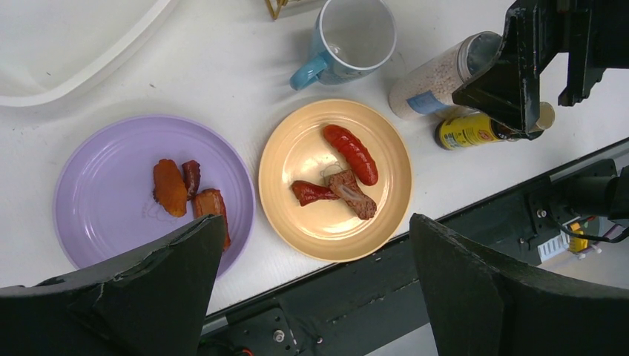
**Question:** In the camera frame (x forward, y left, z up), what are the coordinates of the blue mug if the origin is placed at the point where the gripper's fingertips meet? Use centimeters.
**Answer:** (22.4, -4.3, 19.0)

